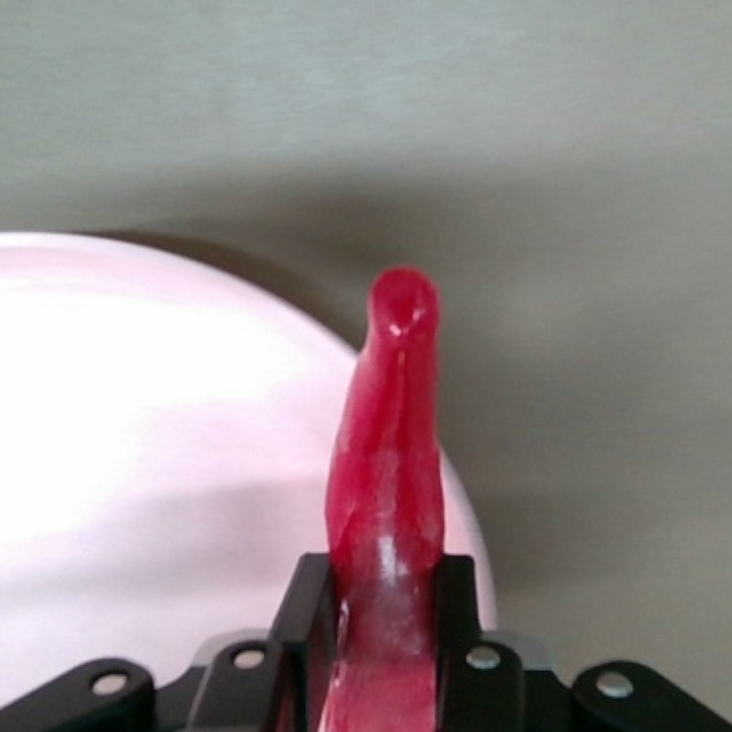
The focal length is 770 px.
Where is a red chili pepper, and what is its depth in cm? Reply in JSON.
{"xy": [383, 498], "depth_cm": 13.6}
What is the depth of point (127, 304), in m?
0.17
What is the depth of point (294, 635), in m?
0.13
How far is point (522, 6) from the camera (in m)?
0.18
